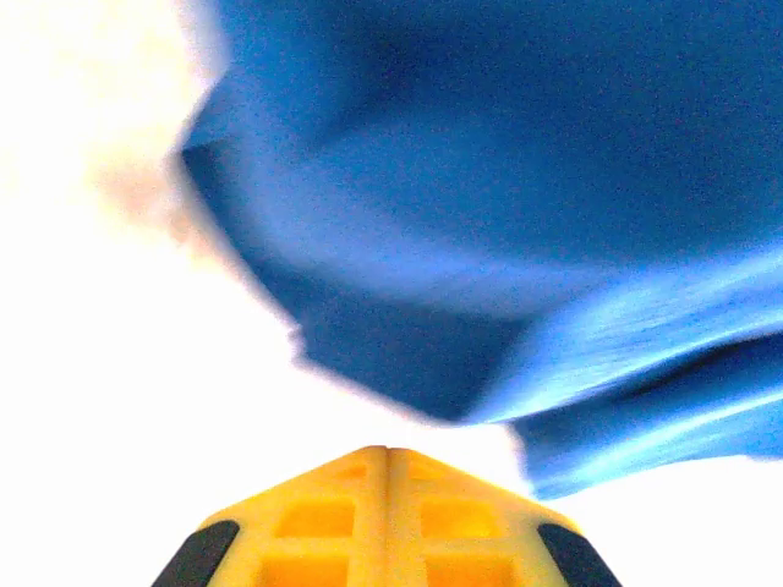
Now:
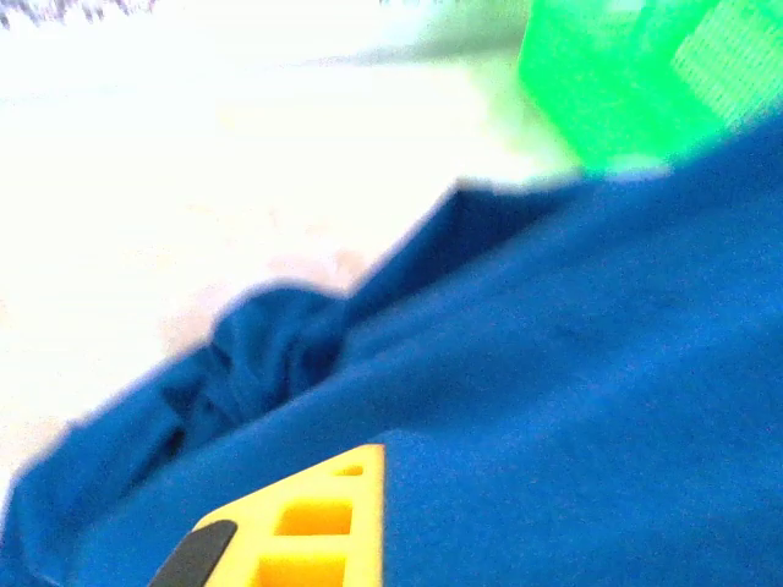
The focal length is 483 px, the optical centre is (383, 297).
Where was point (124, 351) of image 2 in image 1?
[37, 152]
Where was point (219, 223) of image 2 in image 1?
[179, 63]
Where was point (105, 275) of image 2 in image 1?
[31, 61]
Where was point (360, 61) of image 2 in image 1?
out of view
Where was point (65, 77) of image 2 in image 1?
out of view
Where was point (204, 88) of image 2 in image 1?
out of view
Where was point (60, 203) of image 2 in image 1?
out of view
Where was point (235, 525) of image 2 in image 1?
on the gripper
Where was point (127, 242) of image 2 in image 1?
[67, 37]
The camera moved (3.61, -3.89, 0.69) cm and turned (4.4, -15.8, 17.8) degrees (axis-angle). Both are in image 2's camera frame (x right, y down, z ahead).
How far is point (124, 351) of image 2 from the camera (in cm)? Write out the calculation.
In image 1: (37, 152)
Lens distortion: small
With the camera's turn undone = (37, 152) rotated by (-4.4, 15.8, -17.8) degrees = (193, 285)
Parallax in x = 193 - 124 = 69 px
Pixels from centre = 193 - 383 = -190 px
Depth = (focal length × move right - pixels from centre × move ahead) / parallax = (483 × 3.61 - (-190) × 0.69) / 69 = (1743.63 - (-131.1)) / 69 = 1874.73 / 69 = 27.2 cm
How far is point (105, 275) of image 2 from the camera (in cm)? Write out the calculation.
In image 1: (31, 61)
Lens distortion: small
With the camera's turn undone = (31, 61) rotated by (-4.4, 15.8, -17.8) degrees = (170, 215)
Parallax in x = 170 - 105 = 65 px
Pixels from centre = 170 - 383 = -213 px
Depth = (focal length × move right - pixels from centre × move ahead) / parallax = (483 × 3.61 - (-213) × 0.69) / 65 = (1743.63 - (-146.97)) / 65 = 1890.6 / 65 = 29.1 cm
